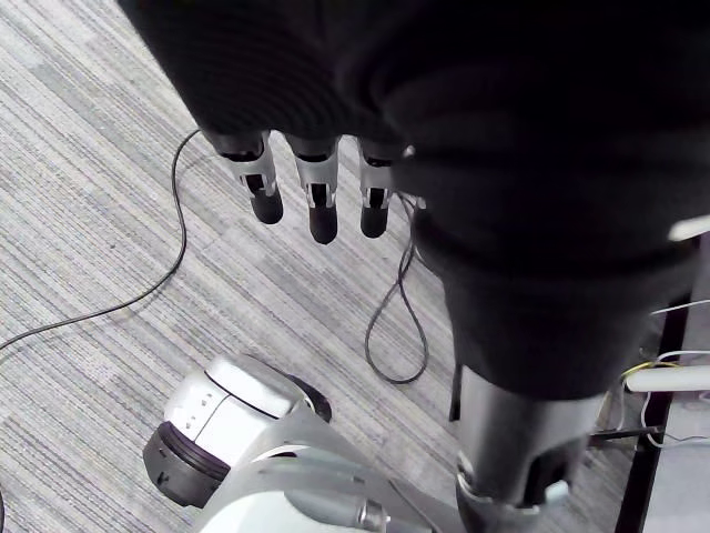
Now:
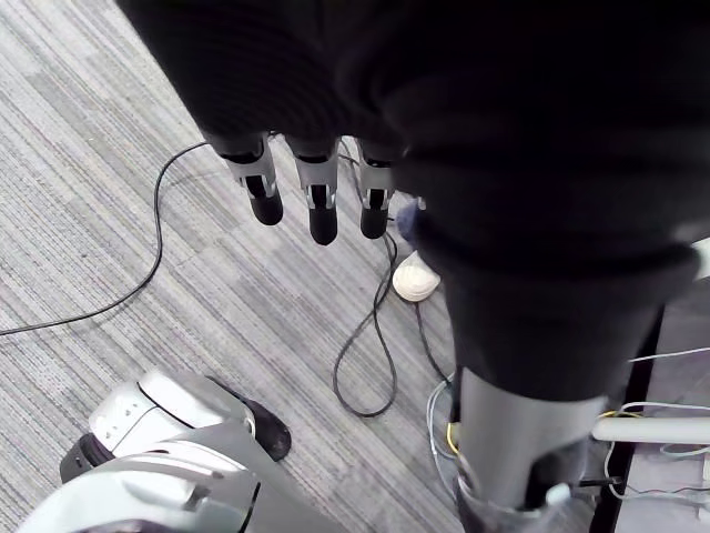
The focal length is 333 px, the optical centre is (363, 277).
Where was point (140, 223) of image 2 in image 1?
[161, 210]
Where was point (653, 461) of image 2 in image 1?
[692, 409]
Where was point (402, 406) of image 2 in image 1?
[435, 371]
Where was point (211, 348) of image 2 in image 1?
[245, 327]
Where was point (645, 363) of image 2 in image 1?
[679, 312]
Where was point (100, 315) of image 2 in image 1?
[136, 304]
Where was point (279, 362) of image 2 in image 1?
[311, 337]
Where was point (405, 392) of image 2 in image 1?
[437, 357]
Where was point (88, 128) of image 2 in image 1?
[97, 116]
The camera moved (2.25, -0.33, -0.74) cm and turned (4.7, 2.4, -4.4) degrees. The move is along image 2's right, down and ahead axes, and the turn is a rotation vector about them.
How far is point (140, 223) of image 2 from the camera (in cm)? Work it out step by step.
Match in image 1: (161, 210)
Lens distortion: small
Without the rotation = (161, 210) rotated by (-4.7, -2.4, 4.4) degrees = (150, 221)
Disparity in x = 150 - 140 = 10 px
Pixels from centre = 150 - 363 = -213 px
Depth = (focal length · move right - pixels from centre · move ahead) / disparity = (333 · 2.25 - (-213) · (-0.74)) / 10 = (749.25 - 157.62) / 10 = 591.63 / 10 = 59.2 cm
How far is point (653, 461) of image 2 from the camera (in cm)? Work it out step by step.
Match in image 1: (692, 409)
Lens distortion: small
Without the rotation = (692, 409) rotated by (-4.7, -2.4, 4.4) degrees = (666, 460)
Disparity in x = 666 - 653 = 13 px
Pixels from centre = 666 - 363 = 303 px
Depth = (focal length · move right - pixels from centre · move ahead) / disparity = (333 · 2.25 - 303 · (-0.74)) / 13 = (749.25 - (-224.22)) / 13 = 973.47 / 13 = 74.9 cm
